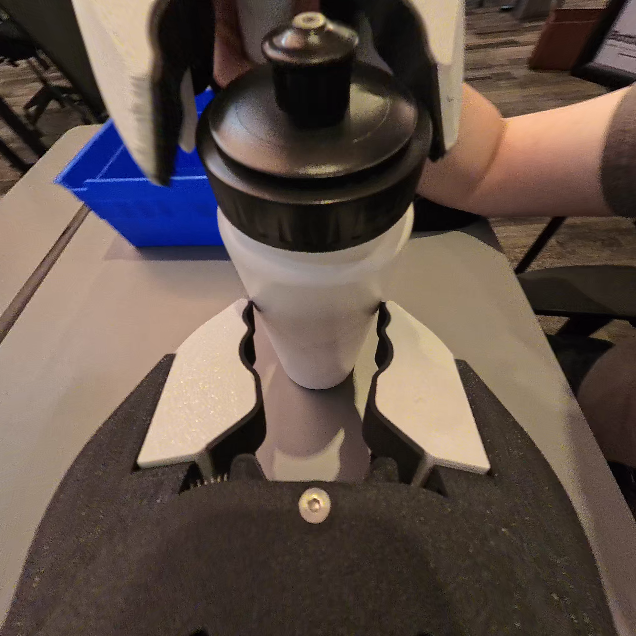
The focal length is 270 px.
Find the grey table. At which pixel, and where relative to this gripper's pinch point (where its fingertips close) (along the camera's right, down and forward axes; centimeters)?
[103,327], offset (-24.1, 1.8, 15.7)

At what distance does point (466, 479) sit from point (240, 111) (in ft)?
0.333

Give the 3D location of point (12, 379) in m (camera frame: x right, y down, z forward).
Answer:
(-0.315, 0.063, 0.275)

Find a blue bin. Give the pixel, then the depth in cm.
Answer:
[144, 199], 28.8 cm

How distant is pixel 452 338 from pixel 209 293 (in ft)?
0.897

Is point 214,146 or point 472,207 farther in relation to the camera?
point 472,207

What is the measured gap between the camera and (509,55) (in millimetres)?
2331

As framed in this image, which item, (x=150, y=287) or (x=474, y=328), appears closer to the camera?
(x=474, y=328)

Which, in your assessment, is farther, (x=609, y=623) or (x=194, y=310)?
(x=194, y=310)

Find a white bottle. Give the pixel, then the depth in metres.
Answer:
[309,292], 0.089 metres

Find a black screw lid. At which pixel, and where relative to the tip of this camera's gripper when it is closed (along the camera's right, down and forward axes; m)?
(309,155), offset (-0.001, -0.029, -0.084)

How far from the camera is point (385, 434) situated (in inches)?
2.72

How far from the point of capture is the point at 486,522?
0.051m

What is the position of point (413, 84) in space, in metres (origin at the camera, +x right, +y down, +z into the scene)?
(0.029, -0.071, 0.081)

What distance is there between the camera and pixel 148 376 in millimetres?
81

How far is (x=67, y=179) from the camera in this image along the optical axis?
284 mm

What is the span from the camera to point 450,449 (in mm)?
64

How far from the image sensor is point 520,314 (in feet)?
0.909

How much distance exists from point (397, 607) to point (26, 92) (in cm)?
453.7

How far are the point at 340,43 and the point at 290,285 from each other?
0.192 feet

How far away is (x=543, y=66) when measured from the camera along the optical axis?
2134 mm
